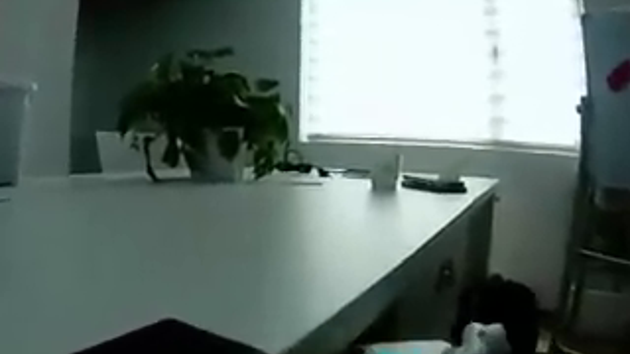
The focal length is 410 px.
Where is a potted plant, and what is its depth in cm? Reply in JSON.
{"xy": [219, 120], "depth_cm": 93.5}
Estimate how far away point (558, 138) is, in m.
1.813
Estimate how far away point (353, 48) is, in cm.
254.3
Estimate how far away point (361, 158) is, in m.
2.484
